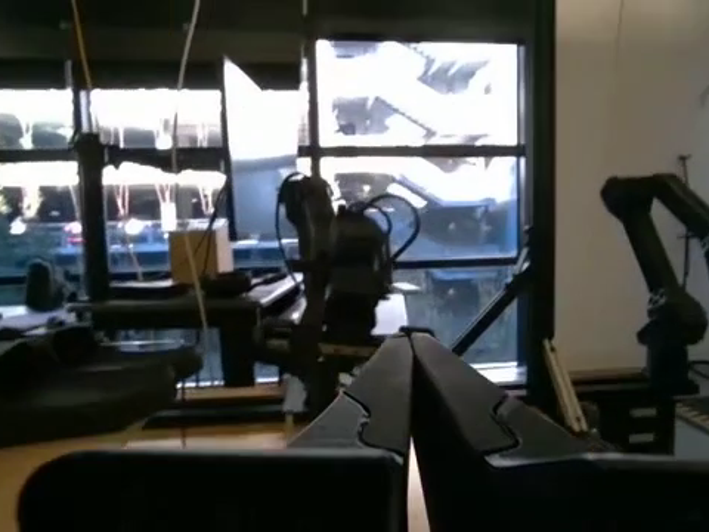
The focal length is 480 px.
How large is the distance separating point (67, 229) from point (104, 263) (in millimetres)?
2079

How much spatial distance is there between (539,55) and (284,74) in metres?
2.061

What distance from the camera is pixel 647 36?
90.19 inches

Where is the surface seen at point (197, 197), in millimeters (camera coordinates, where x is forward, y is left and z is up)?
(2562, 838, 366)

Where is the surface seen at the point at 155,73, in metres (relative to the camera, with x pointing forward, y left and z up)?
(2.533, 1.048, 1.018)

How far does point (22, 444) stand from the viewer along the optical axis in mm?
360

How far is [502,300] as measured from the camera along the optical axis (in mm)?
794

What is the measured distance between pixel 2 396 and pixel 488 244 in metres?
2.700

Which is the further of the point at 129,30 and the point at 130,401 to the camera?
the point at 129,30

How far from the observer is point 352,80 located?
2606mm

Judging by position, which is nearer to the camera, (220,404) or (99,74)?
(220,404)

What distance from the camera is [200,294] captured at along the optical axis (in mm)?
1014

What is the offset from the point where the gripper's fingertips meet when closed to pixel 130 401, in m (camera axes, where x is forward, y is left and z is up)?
(0.279, 0.194, -0.090)

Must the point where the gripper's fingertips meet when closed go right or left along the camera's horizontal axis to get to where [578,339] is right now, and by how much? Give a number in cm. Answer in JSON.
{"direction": "right", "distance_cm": 43.7}

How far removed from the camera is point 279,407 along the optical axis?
2.574ft

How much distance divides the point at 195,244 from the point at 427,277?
1.848 meters

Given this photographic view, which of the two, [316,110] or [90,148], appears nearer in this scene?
[90,148]

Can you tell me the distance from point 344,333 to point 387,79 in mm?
2353

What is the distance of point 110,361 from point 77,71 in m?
2.800

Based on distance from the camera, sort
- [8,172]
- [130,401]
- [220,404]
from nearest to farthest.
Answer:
[130,401], [220,404], [8,172]

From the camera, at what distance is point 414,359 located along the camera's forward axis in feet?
0.288

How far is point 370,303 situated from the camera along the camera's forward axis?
1.766 ft

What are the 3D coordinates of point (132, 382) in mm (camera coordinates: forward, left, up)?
(416, 193, -101)

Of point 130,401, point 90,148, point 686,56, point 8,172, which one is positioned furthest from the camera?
point 8,172

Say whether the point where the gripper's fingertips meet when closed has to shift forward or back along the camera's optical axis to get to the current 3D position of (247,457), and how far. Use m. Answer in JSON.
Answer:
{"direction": "back", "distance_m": 0.074}

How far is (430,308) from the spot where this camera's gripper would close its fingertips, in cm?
281.6

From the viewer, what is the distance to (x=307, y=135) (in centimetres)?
261.8
